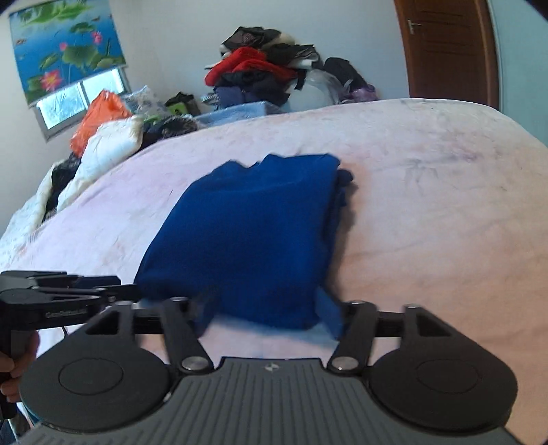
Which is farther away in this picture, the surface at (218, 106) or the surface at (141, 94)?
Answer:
the surface at (141, 94)
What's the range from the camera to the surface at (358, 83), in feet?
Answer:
about 5.8 ft
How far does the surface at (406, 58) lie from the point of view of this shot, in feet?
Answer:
about 5.4 ft
